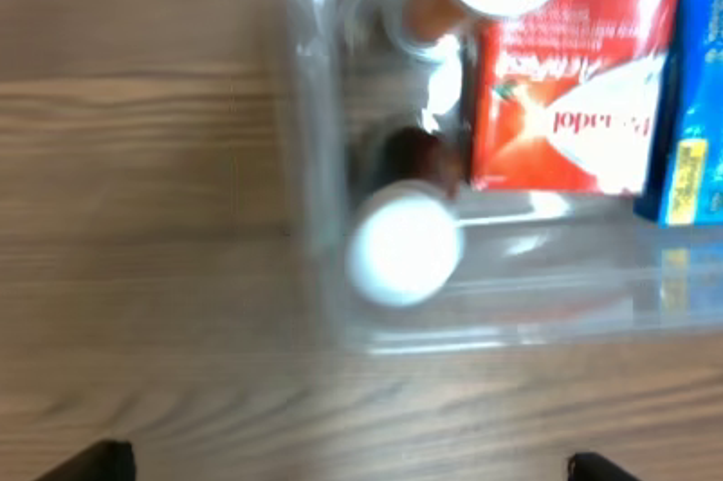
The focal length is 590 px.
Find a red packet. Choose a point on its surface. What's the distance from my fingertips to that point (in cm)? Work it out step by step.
Where the fingertips would meet: pixel (341, 473), depth ≈ 9.5 cm
Red packet: pixel (574, 56), depth ≈ 22.2 cm
Forward = object depth − fingertip depth = 22.2 − 9.5 = 12.7 cm
Right of the fingertips ≈ 8.7 cm
Down from the fingertips ≈ -11.4 cm
Distance = √(forward² + right² + down²) = √(12.7² + 8.7² + (-11.4)²) = 19.2 cm
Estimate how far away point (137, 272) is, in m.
0.29
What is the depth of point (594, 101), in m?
0.23
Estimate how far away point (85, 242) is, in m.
0.29
